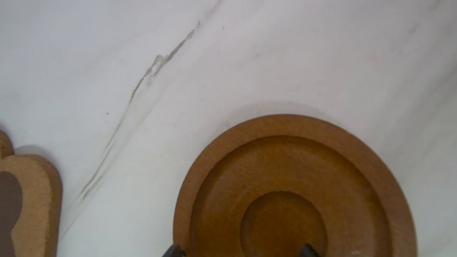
### What's the distance from the claw tips to the brown paw-print coaster located at <5, 187>? Roughly is fine.
15 cm.

